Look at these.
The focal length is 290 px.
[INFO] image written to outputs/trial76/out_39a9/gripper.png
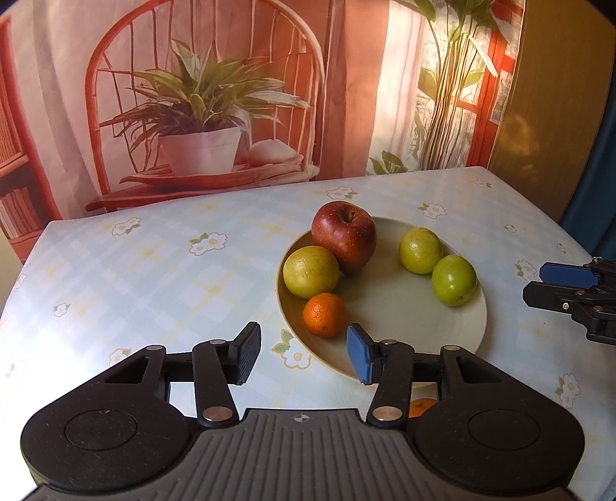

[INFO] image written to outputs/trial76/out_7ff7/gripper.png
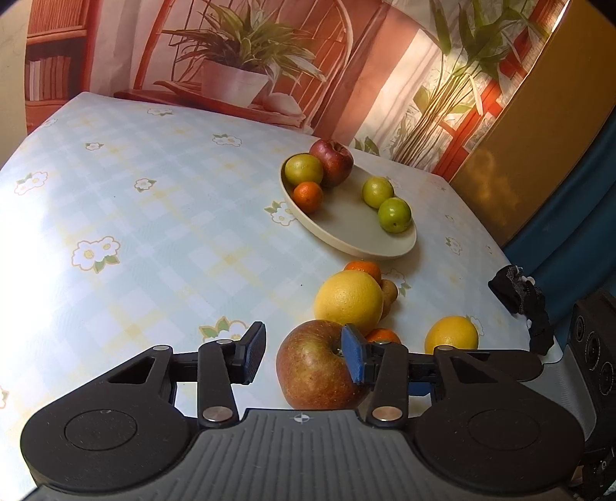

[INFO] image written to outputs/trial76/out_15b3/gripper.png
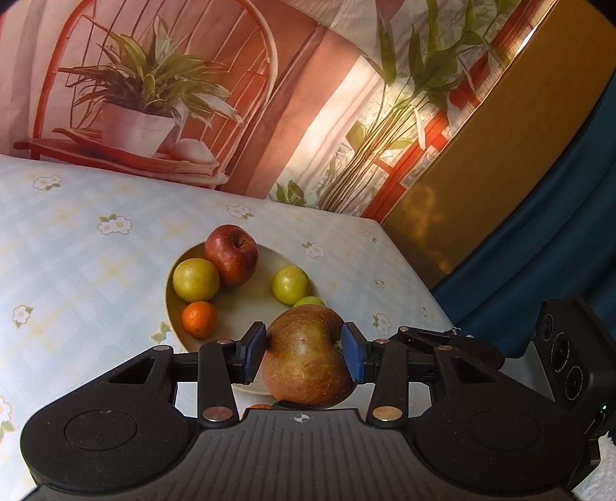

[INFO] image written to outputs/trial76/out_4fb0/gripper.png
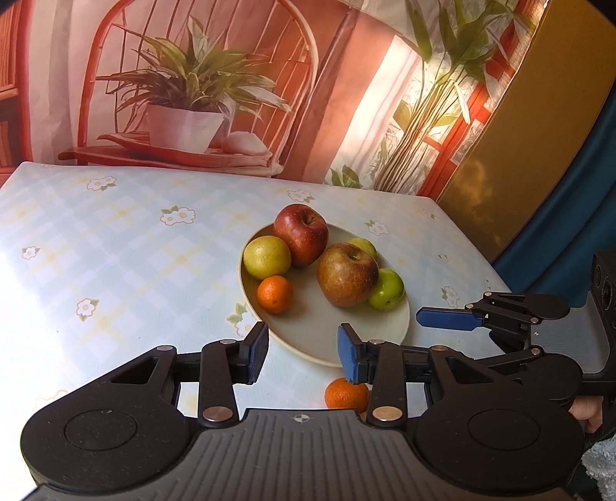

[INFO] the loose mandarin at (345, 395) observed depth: 21.0 cm
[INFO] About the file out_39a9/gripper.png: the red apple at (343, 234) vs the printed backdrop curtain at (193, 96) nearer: the red apple
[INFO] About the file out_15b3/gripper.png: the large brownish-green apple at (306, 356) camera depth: 13.7 cm
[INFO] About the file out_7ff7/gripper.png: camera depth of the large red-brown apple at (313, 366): 15.9 cm
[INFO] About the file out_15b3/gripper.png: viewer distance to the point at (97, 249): 26.0 cm
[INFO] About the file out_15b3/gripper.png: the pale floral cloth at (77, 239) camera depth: 25.0 cm
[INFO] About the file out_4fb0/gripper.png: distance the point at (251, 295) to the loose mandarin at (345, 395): 11.9 cm
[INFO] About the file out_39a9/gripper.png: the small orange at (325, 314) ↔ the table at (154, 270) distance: 19.2 cm
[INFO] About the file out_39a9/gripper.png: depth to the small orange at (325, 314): 21.2 cm
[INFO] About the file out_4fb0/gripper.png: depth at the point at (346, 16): 35.5 cm
